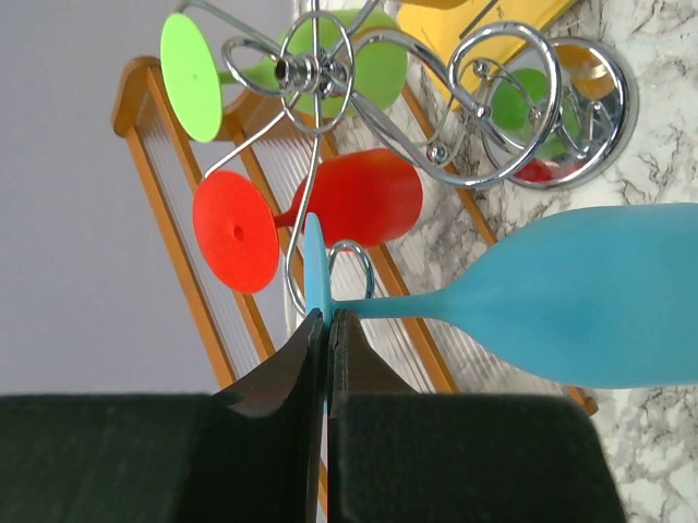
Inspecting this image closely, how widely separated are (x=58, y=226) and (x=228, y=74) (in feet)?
1.353

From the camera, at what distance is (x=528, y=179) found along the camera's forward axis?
442 mm

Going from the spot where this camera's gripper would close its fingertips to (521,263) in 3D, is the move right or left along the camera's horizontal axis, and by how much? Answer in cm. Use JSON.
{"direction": "right", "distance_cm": 7.0}

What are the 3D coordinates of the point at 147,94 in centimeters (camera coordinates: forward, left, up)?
(42.6, 20.6, 17.4)

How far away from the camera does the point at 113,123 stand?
44.8 centimetres

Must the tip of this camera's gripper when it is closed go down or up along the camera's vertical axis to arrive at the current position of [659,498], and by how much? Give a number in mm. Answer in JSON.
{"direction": "down", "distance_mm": 214}

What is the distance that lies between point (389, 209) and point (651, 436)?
0.353 m

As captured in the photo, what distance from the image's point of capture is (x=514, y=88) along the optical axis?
435 mm

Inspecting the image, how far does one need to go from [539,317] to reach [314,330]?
82 millimetres

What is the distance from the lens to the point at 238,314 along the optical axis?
39.5 centimetres

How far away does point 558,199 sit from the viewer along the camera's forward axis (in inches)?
17.43

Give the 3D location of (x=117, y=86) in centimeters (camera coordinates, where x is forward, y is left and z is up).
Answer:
(53.9, 30.1, 23.0)

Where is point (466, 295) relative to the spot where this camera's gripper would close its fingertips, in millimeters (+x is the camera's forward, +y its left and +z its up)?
(14, -50, 8)

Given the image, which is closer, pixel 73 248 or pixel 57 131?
pixel 57 131

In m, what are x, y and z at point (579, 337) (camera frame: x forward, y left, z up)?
(0.147, -0.079, -0.024)

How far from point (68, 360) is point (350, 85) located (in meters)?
0.582

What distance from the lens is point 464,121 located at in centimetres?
50.2

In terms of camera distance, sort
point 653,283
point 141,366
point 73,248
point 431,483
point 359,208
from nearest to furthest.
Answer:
point 431,483 < point 653,283 < point 359,208 < point 73,248 < point 141,366

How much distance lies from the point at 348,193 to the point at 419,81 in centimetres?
29.2

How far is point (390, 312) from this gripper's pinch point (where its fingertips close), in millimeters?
25

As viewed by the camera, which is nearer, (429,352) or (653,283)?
(653,283)

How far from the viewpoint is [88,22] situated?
0.502 metres

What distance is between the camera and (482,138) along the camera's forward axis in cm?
48.8

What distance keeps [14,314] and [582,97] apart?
67.9 centimetres

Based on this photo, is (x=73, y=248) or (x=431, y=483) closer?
(x=431, y=483)

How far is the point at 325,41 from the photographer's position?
29.6cm

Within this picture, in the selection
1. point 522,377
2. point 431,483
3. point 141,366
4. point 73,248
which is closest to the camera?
point 431,483
